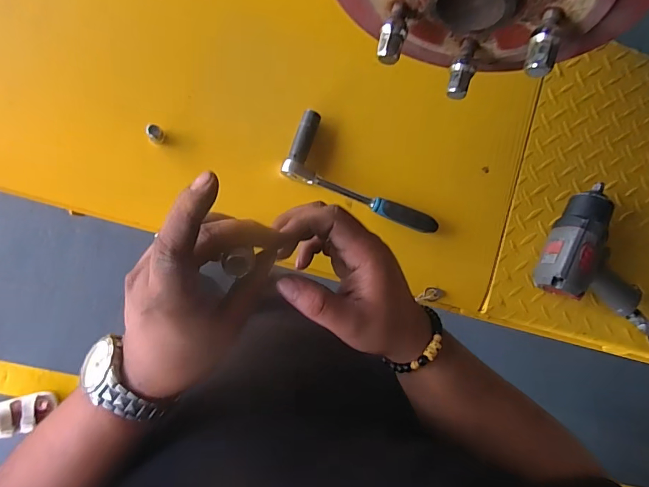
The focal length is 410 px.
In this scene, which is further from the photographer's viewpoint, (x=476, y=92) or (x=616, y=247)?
(x=616, y=247)

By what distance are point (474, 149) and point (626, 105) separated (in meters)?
0.288

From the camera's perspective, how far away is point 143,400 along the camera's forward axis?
0.870ft

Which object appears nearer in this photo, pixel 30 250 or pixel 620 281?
pixel 620 281

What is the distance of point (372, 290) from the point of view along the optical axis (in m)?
0.280

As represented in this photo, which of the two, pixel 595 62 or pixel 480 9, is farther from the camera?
pixel 595 62

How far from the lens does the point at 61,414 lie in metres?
0.272

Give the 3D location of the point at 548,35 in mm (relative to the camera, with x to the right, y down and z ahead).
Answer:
(153, -141, 298)

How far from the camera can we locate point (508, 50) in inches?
13.99

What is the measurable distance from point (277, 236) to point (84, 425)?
0.596 feet

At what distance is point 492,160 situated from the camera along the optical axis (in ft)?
2.189

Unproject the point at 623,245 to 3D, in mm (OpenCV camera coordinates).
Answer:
(512, 7, 713)

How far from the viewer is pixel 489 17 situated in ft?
1.029

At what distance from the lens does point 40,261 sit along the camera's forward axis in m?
1.339

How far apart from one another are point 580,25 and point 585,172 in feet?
1.525

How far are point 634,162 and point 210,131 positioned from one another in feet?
2.301

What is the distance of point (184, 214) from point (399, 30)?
0.230 metres

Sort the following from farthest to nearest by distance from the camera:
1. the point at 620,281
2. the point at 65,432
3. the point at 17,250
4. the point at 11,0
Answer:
the point at 17,250 > the point at 620,281 > the point at 11,0 > the point at 65,432

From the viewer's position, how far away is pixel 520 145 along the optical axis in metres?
0.675

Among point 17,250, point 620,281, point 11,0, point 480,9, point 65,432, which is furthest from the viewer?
point 17,250

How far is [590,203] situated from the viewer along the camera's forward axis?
24.99 inches

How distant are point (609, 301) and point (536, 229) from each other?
0.553 feet

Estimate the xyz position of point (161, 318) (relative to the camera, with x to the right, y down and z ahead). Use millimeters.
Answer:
(-95, 44, 234)
